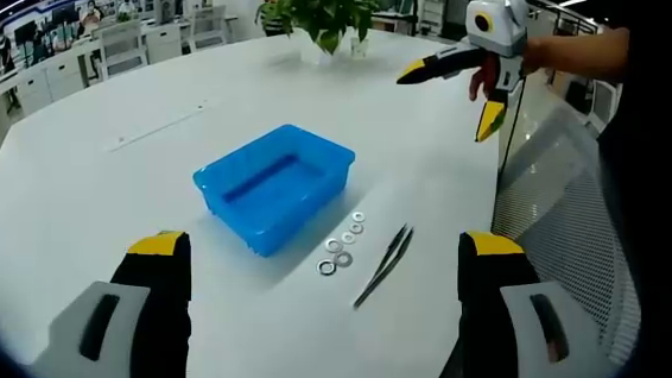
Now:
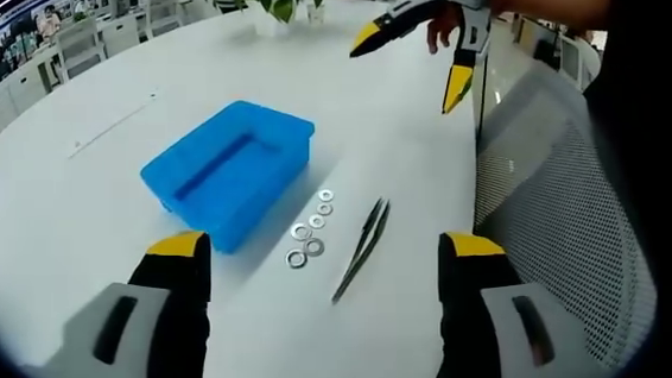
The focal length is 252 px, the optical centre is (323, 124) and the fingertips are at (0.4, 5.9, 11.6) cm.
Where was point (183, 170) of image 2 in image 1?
[232, 178]
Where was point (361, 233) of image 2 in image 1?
[386, 251]
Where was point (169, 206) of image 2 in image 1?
[214, 208]
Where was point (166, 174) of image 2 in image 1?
[217, 179]
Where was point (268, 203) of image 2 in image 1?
[306, 217]
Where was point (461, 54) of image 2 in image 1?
[495, 92]
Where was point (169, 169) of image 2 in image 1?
[220, 175]
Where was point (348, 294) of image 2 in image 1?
[368, 302]
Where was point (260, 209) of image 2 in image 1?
[298, 222]
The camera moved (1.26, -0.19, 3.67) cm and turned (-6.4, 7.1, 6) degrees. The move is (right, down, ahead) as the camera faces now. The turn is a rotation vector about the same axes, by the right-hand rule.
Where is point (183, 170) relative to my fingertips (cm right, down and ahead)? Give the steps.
In image 1: (232, 178)
Lens distortion: too large to triangulate
Depth by eye ≈ 25.5 cm
Right of the camera ≈ -16.2 cm
Down from the camera ≈ 5.3 cm
From the fingertips = (right, down, depth) − fingertips = (-16.2, 5.3, 25.5) − (0.4, 5.9, 11.6) = (-16.6, -0.6, 13.9) cm
Between the fingers? no
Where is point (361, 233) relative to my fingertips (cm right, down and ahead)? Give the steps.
In image 1: (386, 251)
Lens distortion: too large to triangulate
Depth by eye ≈ 22.5 cm
Right of the camera ≈ 3.6 cm
Down from the camera ≈ 10.5 cm
From the fingertips = (right, down, depth) − fingertips = (3.6, 10.5, 22.5) − (0.4, 5.9, 11.6) = (3.2, 4.6, 10.9) cm
Between the fingers? no
